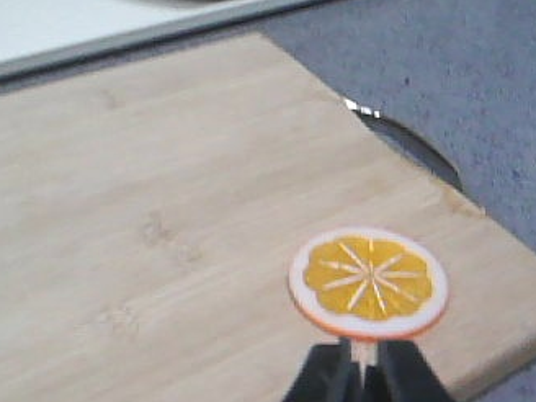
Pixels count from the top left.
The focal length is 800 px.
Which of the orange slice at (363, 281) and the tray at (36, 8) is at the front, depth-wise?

The orange slice.

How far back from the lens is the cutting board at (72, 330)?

27.0 centimeters.

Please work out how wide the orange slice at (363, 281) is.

5.7 centimeters.

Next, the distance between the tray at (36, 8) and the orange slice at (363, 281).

30.2 centimeters.

